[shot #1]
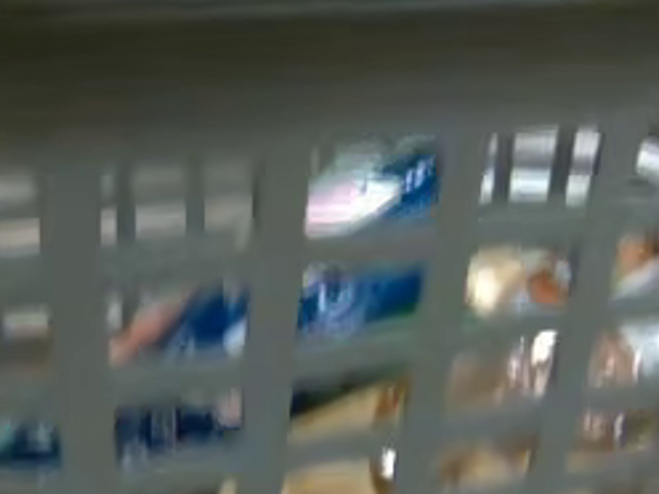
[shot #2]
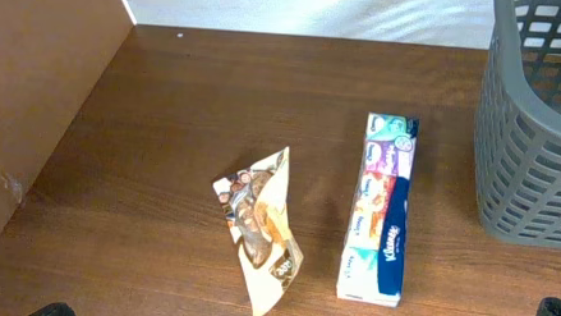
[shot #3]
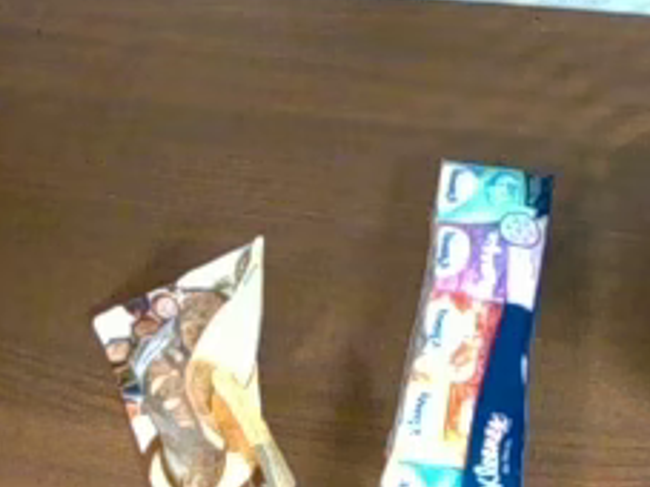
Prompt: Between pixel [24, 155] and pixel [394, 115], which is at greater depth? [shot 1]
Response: Pixel [394, 115].

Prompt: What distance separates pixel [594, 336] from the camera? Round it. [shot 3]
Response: About 0.59 m.

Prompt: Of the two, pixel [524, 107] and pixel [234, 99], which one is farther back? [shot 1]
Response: Pixel [524, 107].

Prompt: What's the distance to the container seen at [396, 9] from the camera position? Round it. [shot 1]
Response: About 0.13 m.

